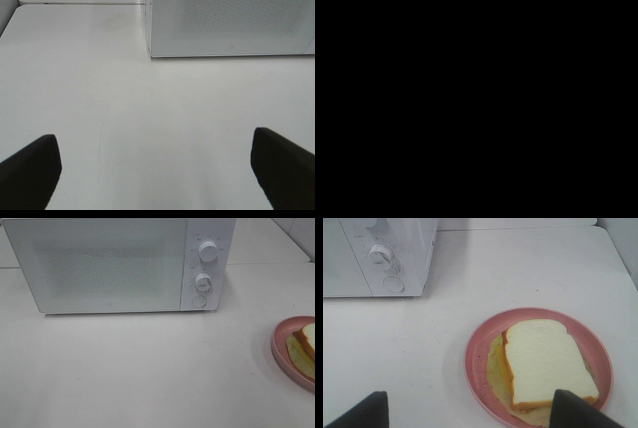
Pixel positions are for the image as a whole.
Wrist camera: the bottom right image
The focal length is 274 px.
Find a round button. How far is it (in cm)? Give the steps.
Pixel: (393, 284)
Edges: (383, 284), (403, 284)
Span in the image = 403 - 383 = 20 px
True span ≈ 3.5 cm
Distance from the camera = focal length · true span / span in the image = 274 · 3.5 / 20 = 48.0 cm
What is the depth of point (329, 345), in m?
0.472
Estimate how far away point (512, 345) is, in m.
0.387
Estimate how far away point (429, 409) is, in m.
0.392
